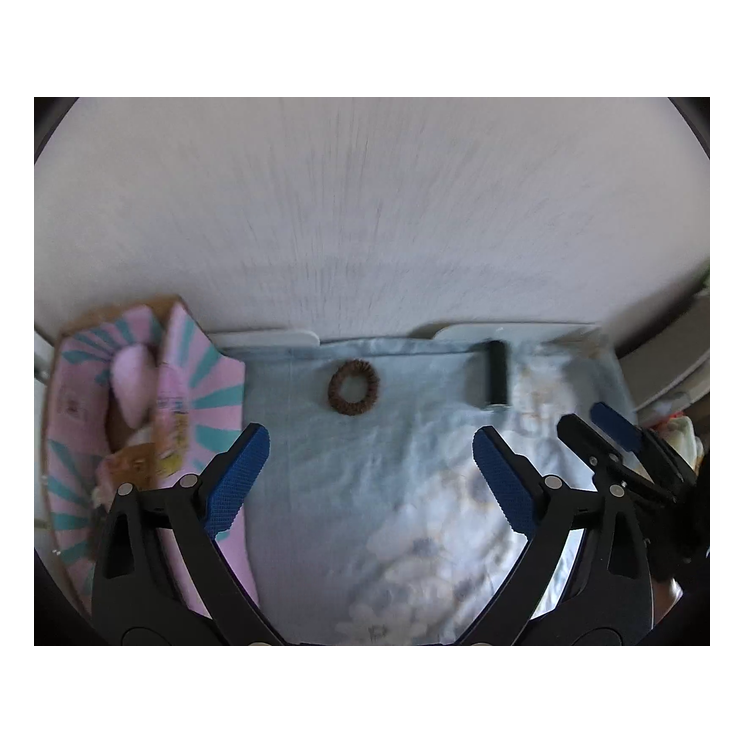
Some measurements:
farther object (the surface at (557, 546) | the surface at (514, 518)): The surface at (514, 518)
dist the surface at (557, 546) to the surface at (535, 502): 2 cm
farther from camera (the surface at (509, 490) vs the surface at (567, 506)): The surface at (509, 490)
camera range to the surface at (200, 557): 4 cm
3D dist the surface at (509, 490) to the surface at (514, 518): 1 cm
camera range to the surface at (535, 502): 6 cm
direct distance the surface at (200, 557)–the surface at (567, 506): 10 cm
